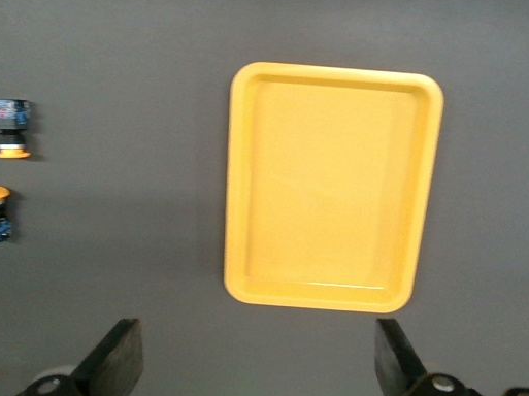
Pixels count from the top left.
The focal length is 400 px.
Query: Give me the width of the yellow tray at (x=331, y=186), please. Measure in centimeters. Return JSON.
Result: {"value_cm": 26.7}
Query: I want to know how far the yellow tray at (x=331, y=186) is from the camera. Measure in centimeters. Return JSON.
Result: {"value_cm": 55.5}
